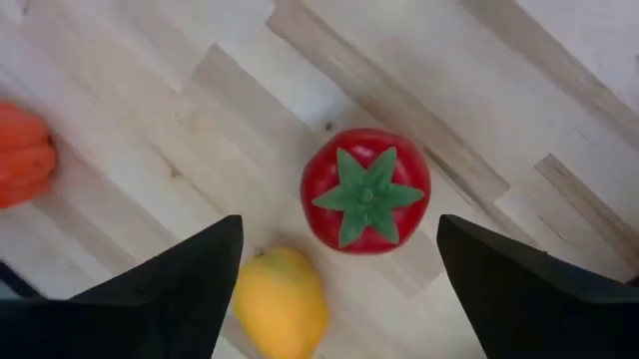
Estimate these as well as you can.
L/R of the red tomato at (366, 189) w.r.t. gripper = right
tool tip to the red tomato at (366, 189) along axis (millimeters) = 48
